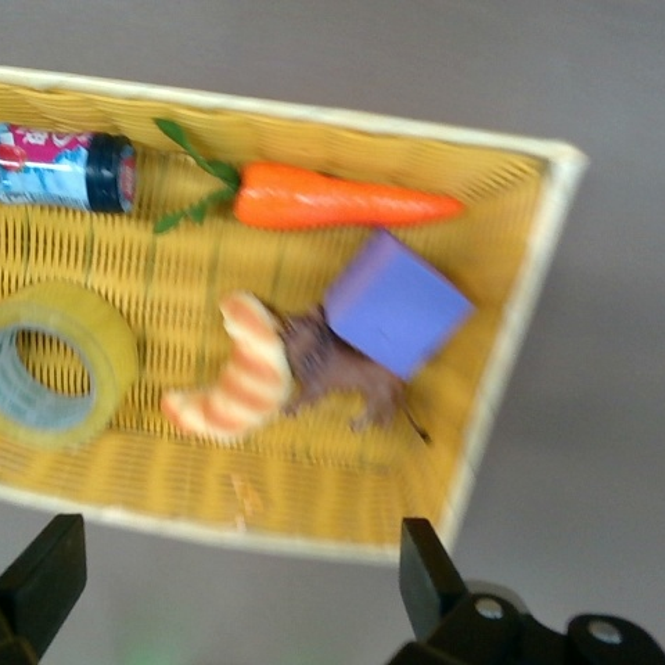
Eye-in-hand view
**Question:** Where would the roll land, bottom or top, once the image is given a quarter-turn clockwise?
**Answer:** top

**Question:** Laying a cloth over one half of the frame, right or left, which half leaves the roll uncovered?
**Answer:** right

